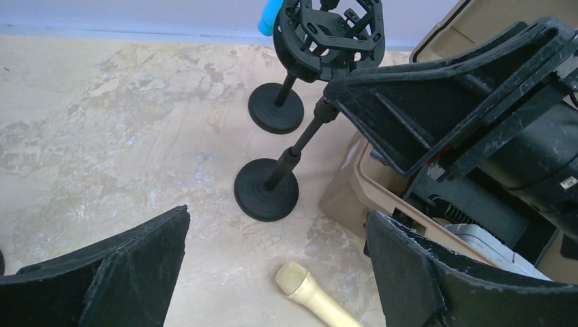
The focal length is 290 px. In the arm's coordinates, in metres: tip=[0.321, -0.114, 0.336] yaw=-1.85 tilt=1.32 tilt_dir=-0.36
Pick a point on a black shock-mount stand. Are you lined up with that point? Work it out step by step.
Black shock-mount stand: pixel (307, 26)
Where the gripper would land if lowered vertically: (219, 278)
Error right in the image ~ 0.026 m
Error up in the image ~ 0.169 m
Image right, in the arm's axes = (cos(yaw), sin(yaw)) = (cos(-1.85), sin(-1.85)) = (-0.276, -0.961)
Image up, in the arm's axes = (-sin(yaw), cos(yaw)) = (0.961, -0.276)
Move = error right * image right + error up * image up = 0.026 * (-0.276, -0.961) + 0.169 * (0.961, -0.276) = (0.155, -0.072) m
Target = tip + move = (0.321, -0.114) + (0.155, -0.072) = (0.476, -0.186) m
Length of the move = sqrt(0.155**2 + (-0.072)**2) = 0.171 m
Lined up (within 0.02 m)? 0.171 >= 0.02, so no
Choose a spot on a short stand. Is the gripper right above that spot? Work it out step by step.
Short stand: pixel (275, 105)
Where the gripper would land if lowered vertically: (219, 278)
Error right in the image ~ 0.067 m
Error up in the image ~ 0.310 m
Image right, in the arm's axes = (cos(yaw), sin(yaw)) = (cos(-1.85), sin(-1.85)) = (-0.276, -0.961)
Image up, in the arm's axes = (-sin(yaw), cos(yaw)) = (0.961, -0.276)
Move = error right * image right + error up * image up = 0.067 * (-0.276, -0.961) + 0.310 * (0.961, -0.276) = (0.279, -0.150) m
Target = tip + move = (0.321, -0.114) + (0.279, -0.150) = (0.600, -0.264) m
Length of the move = sqrt(0.279**2 + (-0.150)**2) = 0.317 m
Lined up (within 0.02 m)? 0.317 >= 0.02, so no
